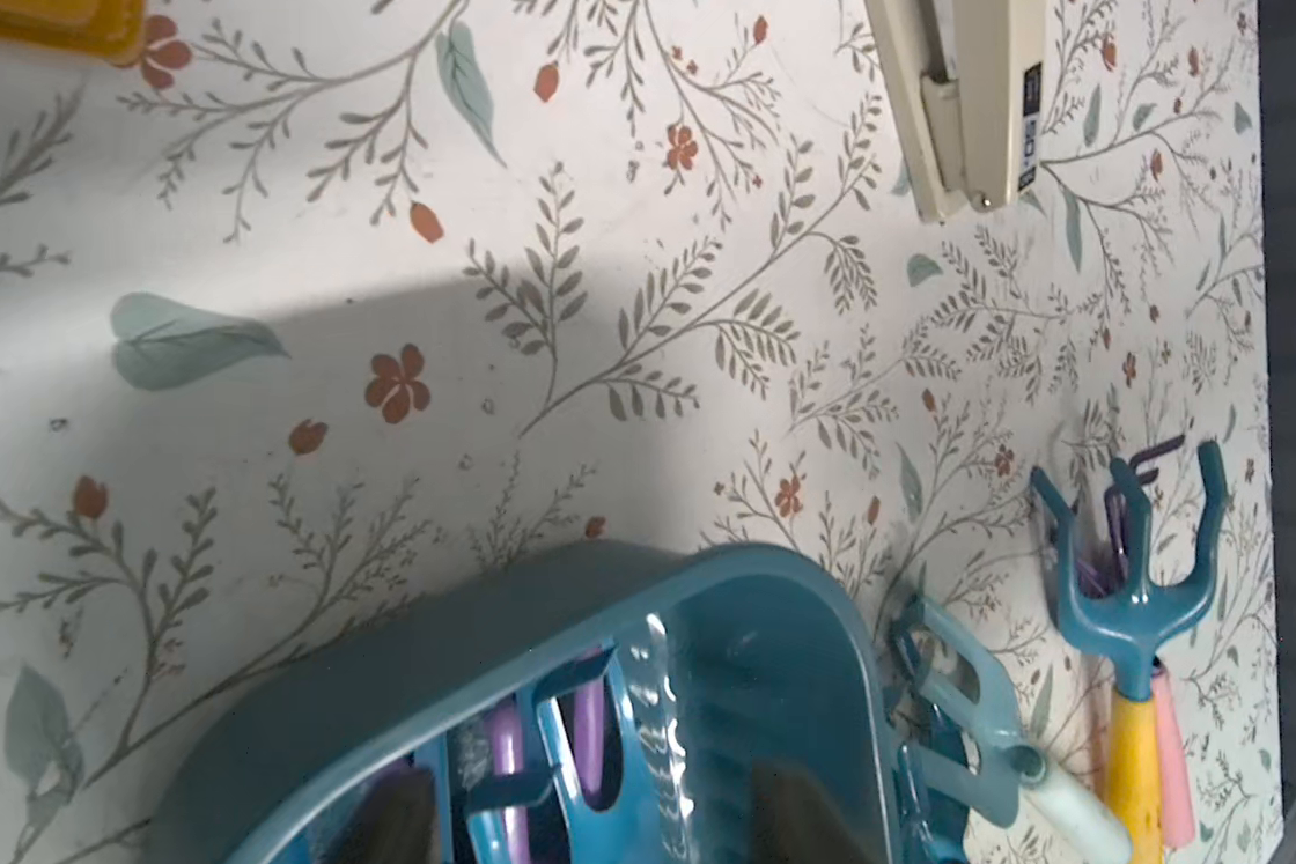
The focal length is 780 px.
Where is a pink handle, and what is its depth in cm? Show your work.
Position in the image: (1160, 685)
Edge pixels: (1166, 668), (1180, 847)
Size in the image = √((1180 - 1166)² + (847 - 668)²) = 180 px
Physical size ≈ 9.4 cm
Depth = focal length × physical size / size in the image = 780 × 9.4 / 180 = 40.7 cm
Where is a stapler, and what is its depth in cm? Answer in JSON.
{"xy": [967, 102], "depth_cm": 26.6}
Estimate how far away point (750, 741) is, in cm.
21.3
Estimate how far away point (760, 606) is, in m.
0.20
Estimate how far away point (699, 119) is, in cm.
23.1
